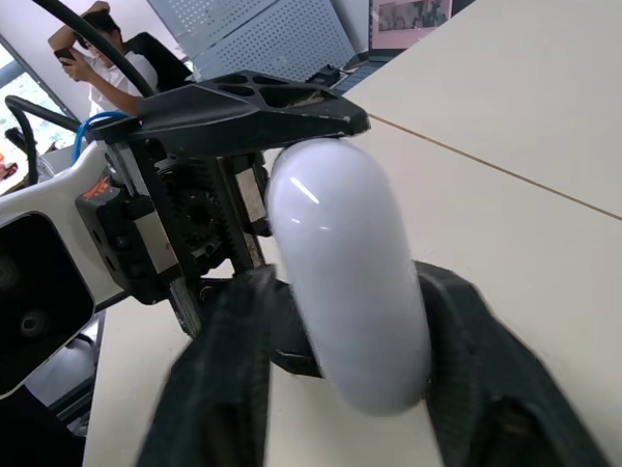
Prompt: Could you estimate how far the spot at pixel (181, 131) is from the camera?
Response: The spot at pixel (181, 131) lies at roughly 0.108 m from the camera.

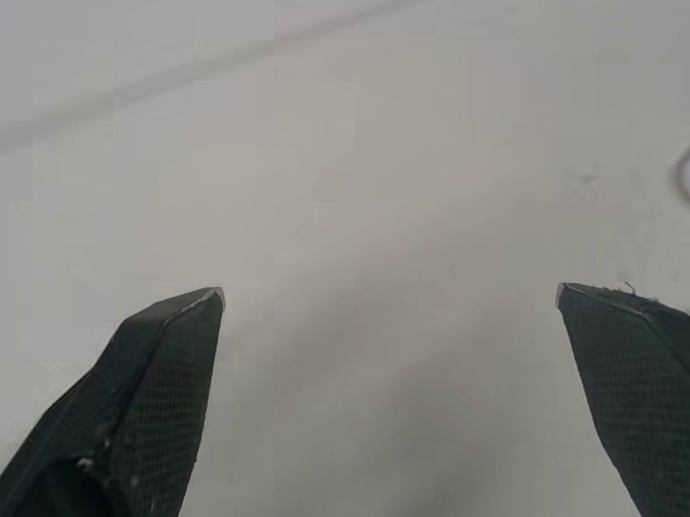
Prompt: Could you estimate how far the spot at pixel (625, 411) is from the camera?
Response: The spot at pixel (625, 411) lies at roughly 0.076 m from the camera.

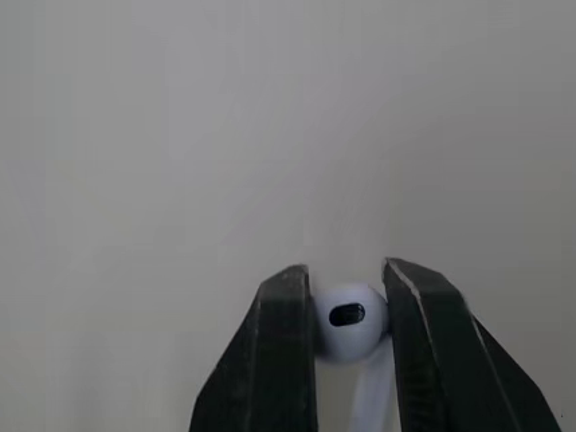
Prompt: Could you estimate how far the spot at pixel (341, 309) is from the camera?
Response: The spot at pixel (341, 309) lies at roughly 0.091 m from the camera.

